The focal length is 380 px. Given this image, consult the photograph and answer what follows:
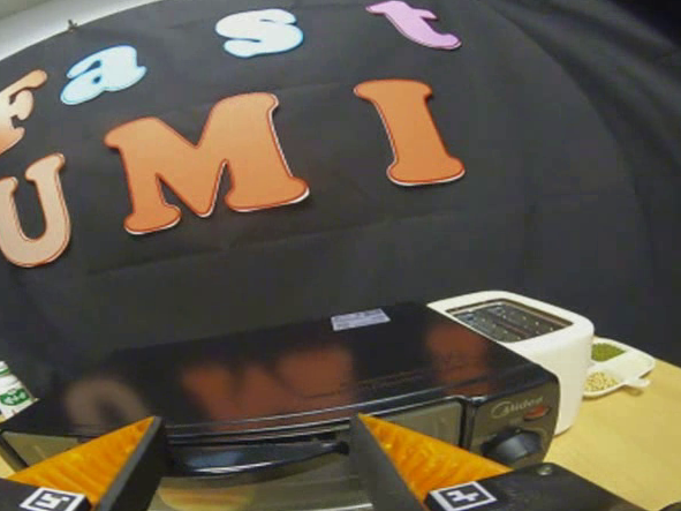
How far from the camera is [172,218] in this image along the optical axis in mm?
690

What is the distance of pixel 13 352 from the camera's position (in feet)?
2.195

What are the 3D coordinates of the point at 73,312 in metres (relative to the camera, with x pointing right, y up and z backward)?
(-0.590, -0.135, -0.679)

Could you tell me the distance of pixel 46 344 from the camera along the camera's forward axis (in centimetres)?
68.4

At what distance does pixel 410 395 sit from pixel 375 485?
2.72 inches

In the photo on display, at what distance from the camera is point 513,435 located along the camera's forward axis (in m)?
0.155

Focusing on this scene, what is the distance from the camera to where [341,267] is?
2.383 ft

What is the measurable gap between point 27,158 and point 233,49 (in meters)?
0.574

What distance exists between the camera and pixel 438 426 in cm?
15.9

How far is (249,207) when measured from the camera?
27.66 inches

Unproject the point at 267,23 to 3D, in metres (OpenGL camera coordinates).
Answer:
(-0.124, 0.617, -0.700)

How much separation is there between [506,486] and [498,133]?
0.837 meters

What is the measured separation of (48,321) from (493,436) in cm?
92.2

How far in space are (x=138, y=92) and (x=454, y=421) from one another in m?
0.868

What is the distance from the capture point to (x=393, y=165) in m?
0.726

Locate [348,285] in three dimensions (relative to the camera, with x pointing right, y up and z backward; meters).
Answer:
(0.017, -0.066, -0.730)

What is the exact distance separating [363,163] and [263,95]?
0.837 feet

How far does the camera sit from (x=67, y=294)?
676 millimetres
